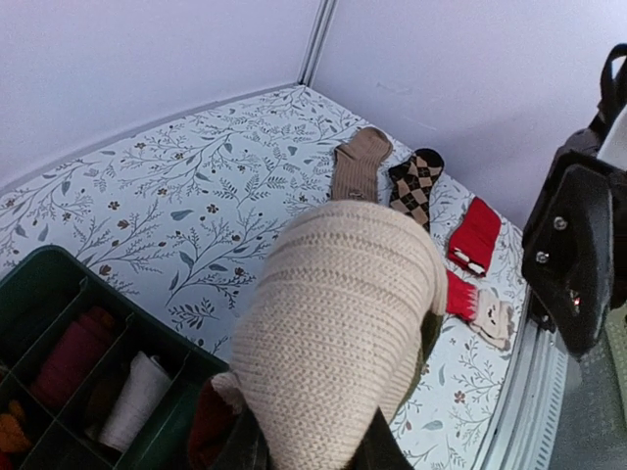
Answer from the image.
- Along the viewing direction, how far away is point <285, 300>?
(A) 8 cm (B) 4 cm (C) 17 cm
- (A)
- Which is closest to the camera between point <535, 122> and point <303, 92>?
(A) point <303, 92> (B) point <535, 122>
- (B)
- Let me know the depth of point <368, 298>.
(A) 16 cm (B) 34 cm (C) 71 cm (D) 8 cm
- (D)
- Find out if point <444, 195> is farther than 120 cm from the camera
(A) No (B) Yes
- (A)
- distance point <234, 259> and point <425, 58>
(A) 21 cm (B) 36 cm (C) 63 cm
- (C)
